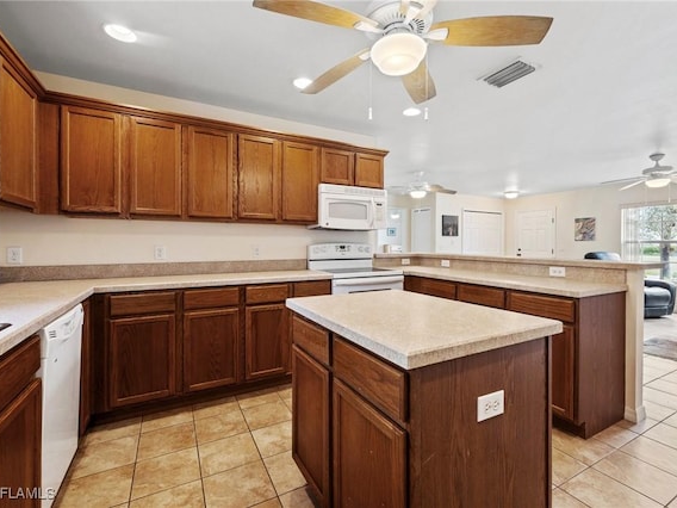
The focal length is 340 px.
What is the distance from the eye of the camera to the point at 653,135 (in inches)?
150

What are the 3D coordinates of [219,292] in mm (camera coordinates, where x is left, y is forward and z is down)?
(906, 2690, 298)

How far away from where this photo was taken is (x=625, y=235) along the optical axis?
661 centimetres

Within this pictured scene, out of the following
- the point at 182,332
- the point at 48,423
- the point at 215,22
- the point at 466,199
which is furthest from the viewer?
the point at 466,199

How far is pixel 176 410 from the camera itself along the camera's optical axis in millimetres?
2620

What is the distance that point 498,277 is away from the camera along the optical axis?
9.51 ft

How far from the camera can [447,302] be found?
169cm

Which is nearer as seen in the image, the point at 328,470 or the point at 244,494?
the point at 328,470

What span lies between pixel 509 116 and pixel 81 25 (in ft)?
11.6

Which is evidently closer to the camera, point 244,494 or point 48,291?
point 244,494

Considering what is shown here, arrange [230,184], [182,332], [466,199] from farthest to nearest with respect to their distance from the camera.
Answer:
[466,199] > [230,184] > [182,332]

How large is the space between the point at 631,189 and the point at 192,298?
26.0 feet

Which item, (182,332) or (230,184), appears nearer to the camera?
(182,332)

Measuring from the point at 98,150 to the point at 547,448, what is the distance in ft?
10.8

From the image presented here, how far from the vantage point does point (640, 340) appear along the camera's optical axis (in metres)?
2.25

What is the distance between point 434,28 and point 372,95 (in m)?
1.54

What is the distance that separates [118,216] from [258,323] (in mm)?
1372

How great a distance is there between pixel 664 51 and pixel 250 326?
3507mm

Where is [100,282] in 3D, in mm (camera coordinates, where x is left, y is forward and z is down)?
(1738, 2608, 206)

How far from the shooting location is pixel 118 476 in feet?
6.13

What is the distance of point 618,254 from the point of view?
649 centimetres

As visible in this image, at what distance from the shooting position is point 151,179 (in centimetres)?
283

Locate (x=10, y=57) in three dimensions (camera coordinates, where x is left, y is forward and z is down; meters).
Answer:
(1.80, 1.98, -1.08)
